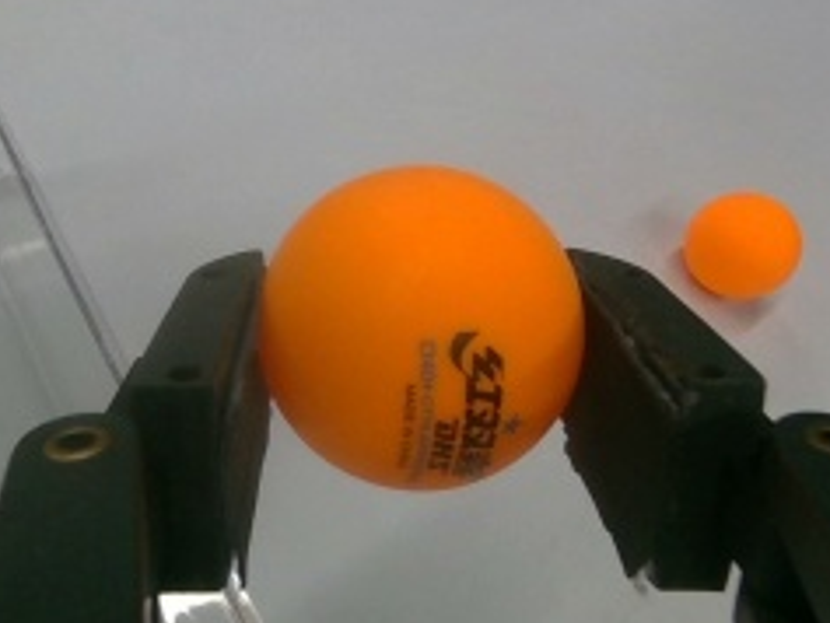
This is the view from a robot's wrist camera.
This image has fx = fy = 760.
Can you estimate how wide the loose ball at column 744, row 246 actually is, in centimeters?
4.0

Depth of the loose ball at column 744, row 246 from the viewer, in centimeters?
27.2

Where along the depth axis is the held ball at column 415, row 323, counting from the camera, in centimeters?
7.1

